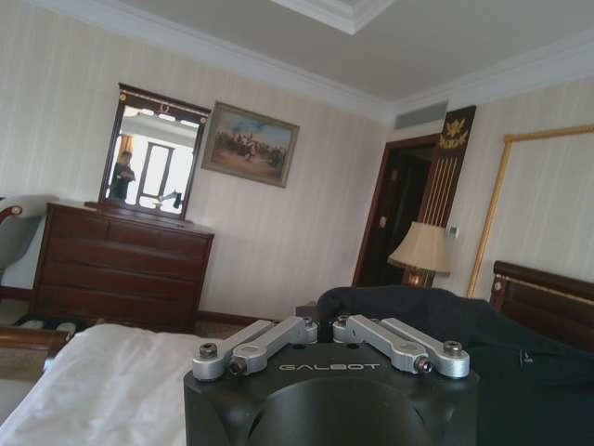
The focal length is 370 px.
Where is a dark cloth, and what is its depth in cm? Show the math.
Location: (118, 190)
Opposite edges: (117, 198), (125, 164)
Size in the image = √((125 − 117)² + (198 − 164)²) = 35 px
Physical size ≈ 28.8 cm
Depth = focal length × physical size / size in the image = 370 × 28.8 / 35 = 304.5 cm
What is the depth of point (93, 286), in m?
2.665
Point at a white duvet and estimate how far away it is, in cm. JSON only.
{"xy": [112, 387], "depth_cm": 100.0}
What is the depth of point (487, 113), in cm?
258.5
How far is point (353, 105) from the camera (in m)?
3.673
